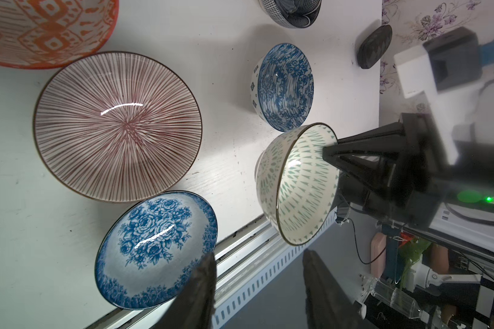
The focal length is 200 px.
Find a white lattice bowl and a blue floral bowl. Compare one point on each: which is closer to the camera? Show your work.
White lattice bowl: pixel (297, 180), depth: about 25.9 cm
Blue floral bowl: pixel (283, 83), depth: about 34.5 cm
Compare the depths: 25.9 < 34.5
Answer: white lattice bowl
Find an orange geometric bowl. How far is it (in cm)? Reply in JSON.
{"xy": [48, 10], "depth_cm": 17.0}
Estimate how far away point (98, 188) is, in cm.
16.7
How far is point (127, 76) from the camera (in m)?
0.185
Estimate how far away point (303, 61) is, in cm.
31.4
